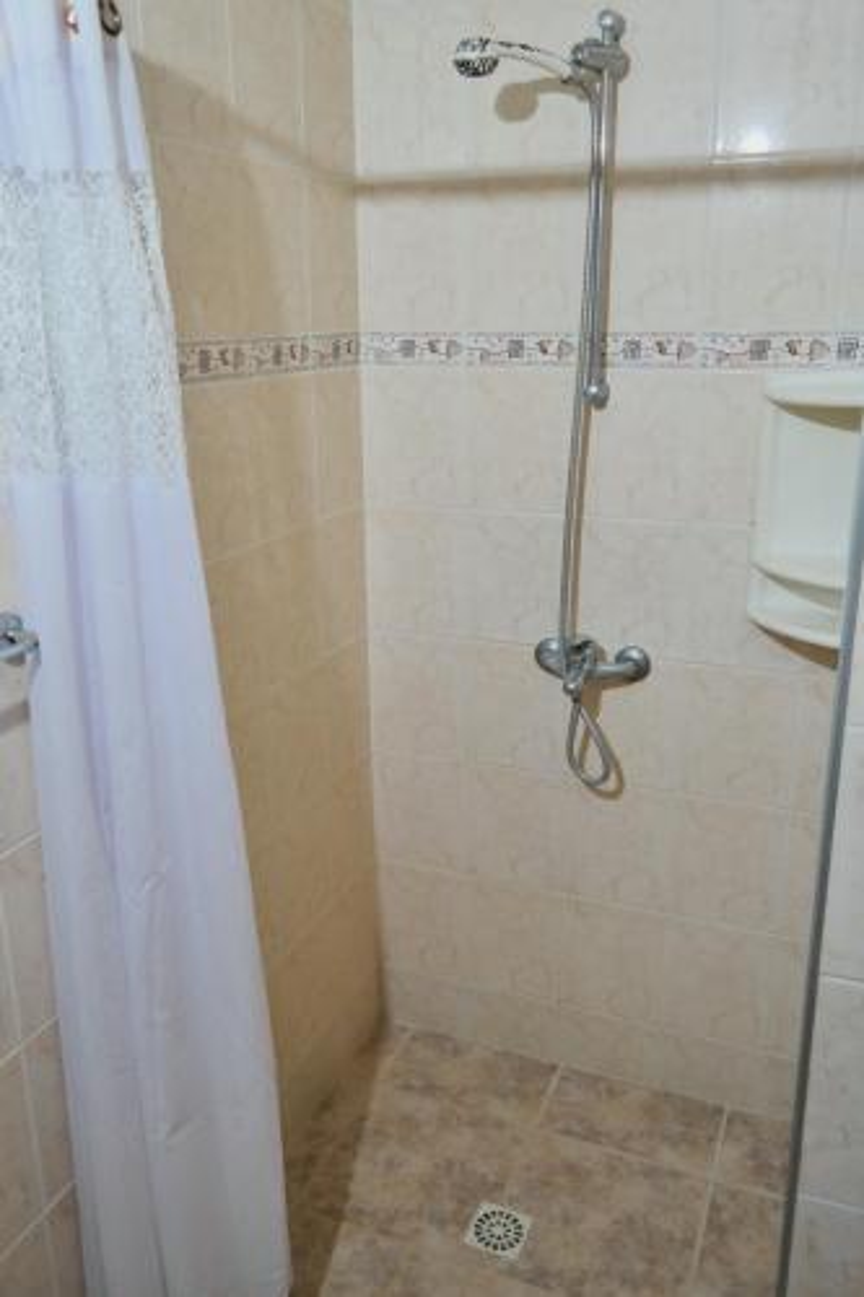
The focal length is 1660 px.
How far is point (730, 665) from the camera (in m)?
2.969
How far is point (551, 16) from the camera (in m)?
2.790
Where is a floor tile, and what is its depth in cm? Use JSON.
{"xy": [636, 1121], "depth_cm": 321.5}
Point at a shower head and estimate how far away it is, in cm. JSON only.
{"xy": [504, 50], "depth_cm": 276.4}
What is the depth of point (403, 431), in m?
3.092
